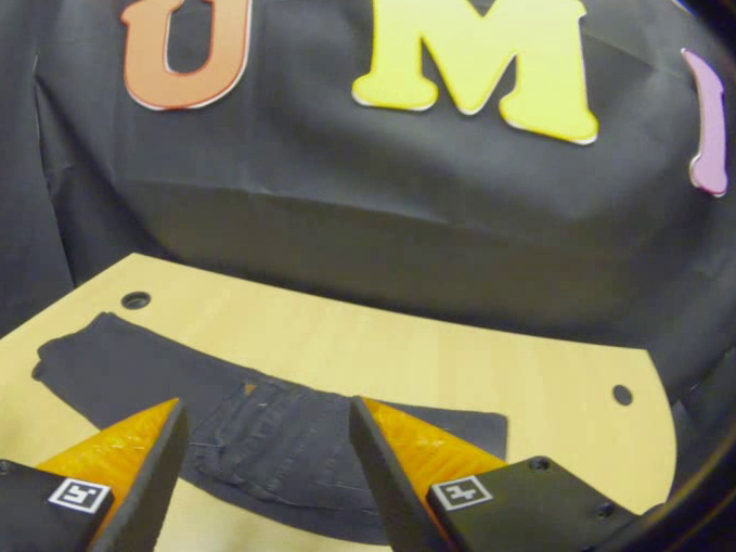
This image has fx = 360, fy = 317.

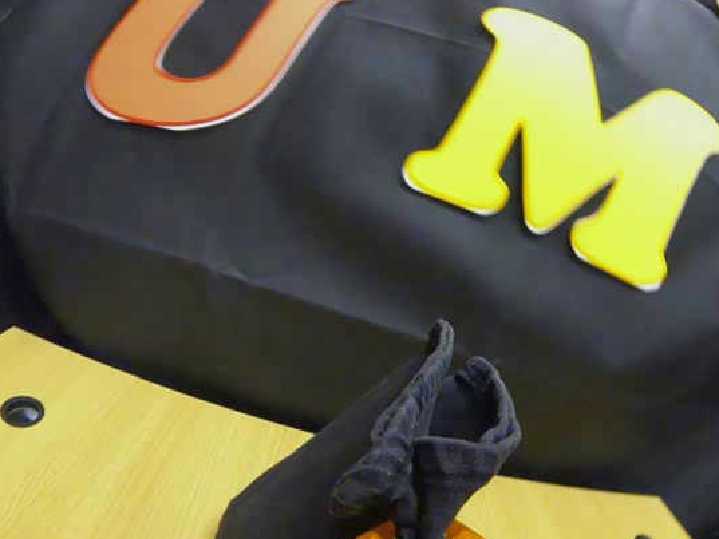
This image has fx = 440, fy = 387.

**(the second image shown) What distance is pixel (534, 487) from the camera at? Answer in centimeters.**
Maybe 47.9 centimeters.

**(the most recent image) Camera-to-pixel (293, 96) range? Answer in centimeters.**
About 40.1 centimeters from the camera.

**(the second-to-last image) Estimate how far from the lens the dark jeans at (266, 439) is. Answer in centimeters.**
Roughly 31.3 centimeters from the viewpoint.

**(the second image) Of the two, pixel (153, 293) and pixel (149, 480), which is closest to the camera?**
Pixel (149, 480) is closer to the camera.

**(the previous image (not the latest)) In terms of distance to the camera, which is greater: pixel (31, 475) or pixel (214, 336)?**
That would be pixel (214, 336).

